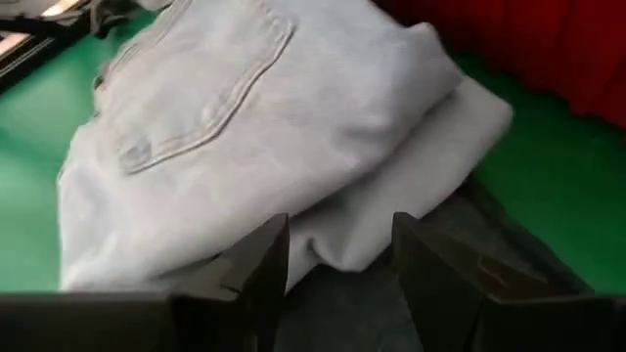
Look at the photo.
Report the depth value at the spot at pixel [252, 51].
17.0cm

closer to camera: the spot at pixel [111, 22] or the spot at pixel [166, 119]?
the spot at pixel [166, 119]

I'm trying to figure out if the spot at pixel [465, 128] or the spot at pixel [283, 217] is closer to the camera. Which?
the spot at pixel [283, 217]

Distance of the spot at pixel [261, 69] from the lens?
15.9cm

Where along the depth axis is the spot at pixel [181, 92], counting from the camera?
18.0cm

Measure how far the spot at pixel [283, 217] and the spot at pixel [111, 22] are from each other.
50.2cm

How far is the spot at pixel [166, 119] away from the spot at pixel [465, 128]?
16.1cm

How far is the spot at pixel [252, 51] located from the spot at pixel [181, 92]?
4.8cm

